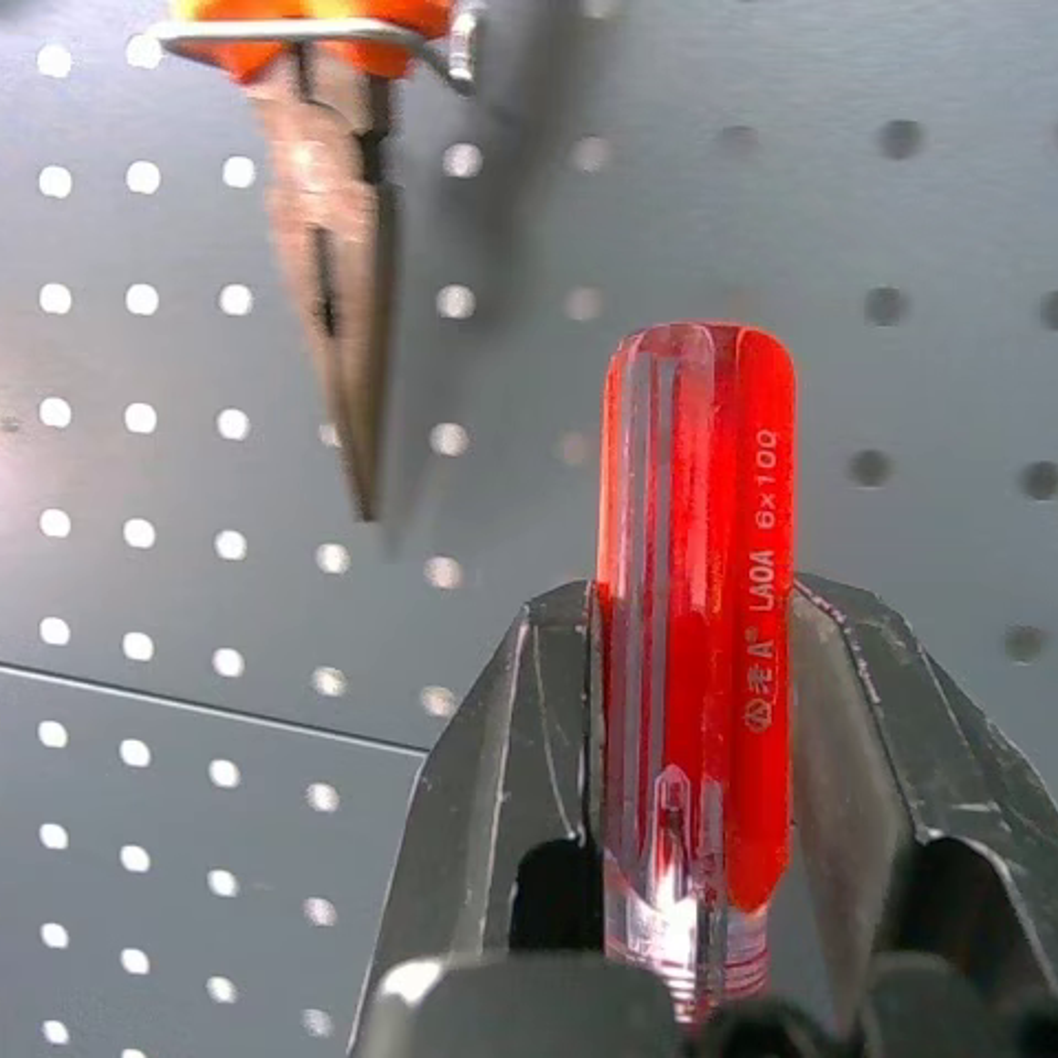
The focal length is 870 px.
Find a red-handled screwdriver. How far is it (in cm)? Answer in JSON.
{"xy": [693, 642], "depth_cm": 9.5}
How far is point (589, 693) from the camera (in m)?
0.082
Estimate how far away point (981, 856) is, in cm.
6.1
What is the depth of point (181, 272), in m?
0.164
